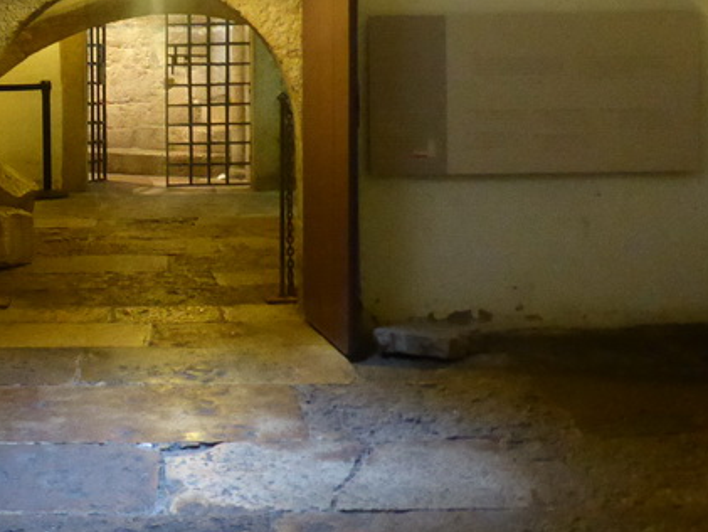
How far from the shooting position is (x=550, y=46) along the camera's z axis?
505cm

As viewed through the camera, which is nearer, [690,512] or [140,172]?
[690,512]

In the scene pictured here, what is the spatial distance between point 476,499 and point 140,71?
42.0ft

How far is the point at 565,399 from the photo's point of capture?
4.26m

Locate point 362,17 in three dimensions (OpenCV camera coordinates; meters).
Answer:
(0.04, -1.17, 4.91)

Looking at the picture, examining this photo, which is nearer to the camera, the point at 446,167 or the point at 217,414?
the point at 217,414

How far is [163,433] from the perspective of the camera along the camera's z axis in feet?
12.1

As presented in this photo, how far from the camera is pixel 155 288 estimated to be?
246 inches

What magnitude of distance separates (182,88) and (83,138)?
12.2 ft

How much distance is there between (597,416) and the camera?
4.06 metres

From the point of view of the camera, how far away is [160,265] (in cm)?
702

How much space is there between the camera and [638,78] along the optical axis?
515 centimetres

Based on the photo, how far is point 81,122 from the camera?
1160 centimetres

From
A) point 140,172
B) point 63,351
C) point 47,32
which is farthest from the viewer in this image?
point 140,172

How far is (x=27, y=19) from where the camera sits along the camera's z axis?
4974mm

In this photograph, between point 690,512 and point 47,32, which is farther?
point 47,32

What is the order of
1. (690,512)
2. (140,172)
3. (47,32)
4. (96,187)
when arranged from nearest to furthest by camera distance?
(690,512), (47,32), (96,187), (140,172)

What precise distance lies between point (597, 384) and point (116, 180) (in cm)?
1051

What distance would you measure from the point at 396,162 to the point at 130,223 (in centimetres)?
460

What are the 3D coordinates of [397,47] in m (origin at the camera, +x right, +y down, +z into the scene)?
(0.20, -1.03, 4.93)

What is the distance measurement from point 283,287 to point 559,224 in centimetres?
159

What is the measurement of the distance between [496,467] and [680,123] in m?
2.38

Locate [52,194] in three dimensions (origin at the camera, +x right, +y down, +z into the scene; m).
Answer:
(-3.26, -0.75, 10.96)
